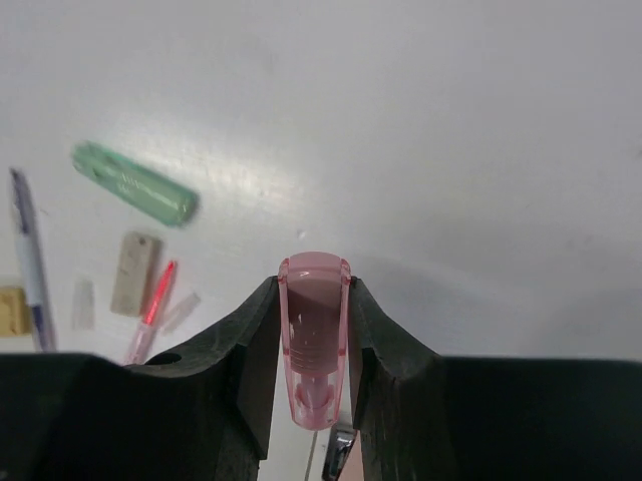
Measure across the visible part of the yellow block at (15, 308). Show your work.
Physical size ~ 3.3 cm
Edges: (15, 287), (15, 335)
Size in the image = 335 - 287 = 48 px
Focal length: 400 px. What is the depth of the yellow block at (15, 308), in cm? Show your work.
Distance = focal length * physical size / size in the image = 400 * 3.3 / 48 = 27.5 cm
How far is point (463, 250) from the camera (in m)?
0.27
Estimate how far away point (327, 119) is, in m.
0.26
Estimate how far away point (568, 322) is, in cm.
26.7
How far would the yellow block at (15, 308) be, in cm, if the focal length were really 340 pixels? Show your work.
Distance = focal length * physical size / size in the image = 340 * 3.3 / 48 = 23.4 cm
